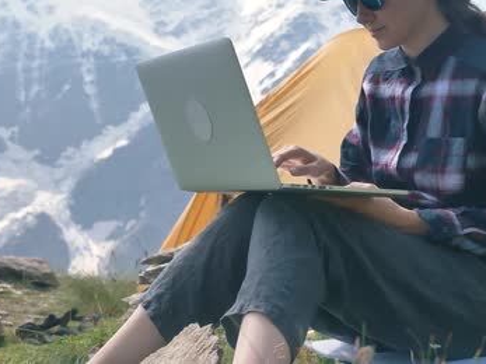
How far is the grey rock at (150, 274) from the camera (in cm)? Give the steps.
Opposite edges: (144, 284), (165, 263)
Actual size ≈ 20.9 cm
Size in pixels = √((165 − 144)² + (284 − 263)²) = 30 px
Focal length ≈ 880 px
Depth = focal length × actual size ÷ size in pixels = 880 × 20.9 ÷ 30 = 613.1 cm
